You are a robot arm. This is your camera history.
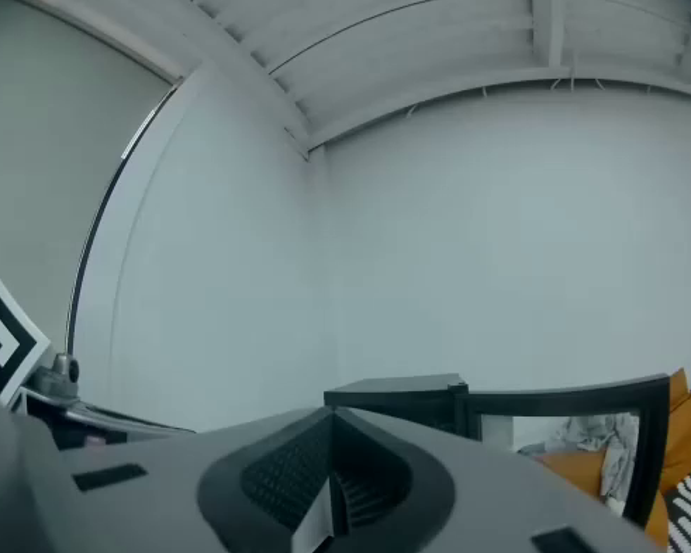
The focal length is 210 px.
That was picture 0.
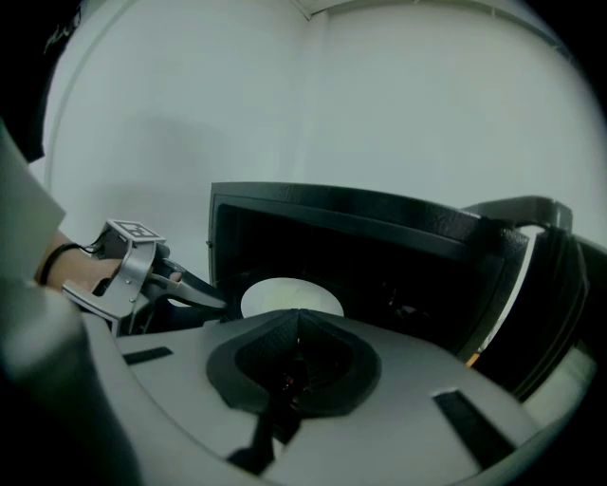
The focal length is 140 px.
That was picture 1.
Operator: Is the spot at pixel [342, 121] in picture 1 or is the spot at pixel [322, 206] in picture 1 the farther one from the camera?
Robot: the spot at pixel [342, 121] in picture 1
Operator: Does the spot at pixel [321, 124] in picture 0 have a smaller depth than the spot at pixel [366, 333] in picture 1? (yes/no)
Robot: no
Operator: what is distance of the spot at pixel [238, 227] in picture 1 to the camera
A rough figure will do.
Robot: 0.24 m
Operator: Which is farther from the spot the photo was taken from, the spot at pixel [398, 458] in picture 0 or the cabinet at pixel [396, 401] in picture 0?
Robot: the cabinet at pixel [396, 401] in picture 0
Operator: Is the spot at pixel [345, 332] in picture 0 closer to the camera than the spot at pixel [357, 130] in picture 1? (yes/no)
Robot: no
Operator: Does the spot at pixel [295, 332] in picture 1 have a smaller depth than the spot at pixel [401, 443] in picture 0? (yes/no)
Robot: no
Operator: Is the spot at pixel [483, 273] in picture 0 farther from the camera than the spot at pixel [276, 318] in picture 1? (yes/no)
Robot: yes
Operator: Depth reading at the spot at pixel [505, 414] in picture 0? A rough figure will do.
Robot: 0.29 m
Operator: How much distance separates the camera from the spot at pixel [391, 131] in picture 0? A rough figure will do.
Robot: 1.41 m
